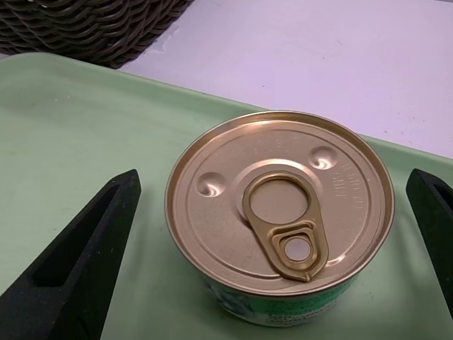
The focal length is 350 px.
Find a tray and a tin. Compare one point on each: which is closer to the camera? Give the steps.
Tray: at (49, 122), depth ≈ 18.3 cm
Tin: at (280, 194), depth ≈ 10.2 cm
Comparison: 10.2 < 18.3
Closer: tin
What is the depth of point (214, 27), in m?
0.238
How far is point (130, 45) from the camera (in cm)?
21.1
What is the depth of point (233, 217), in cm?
9.8
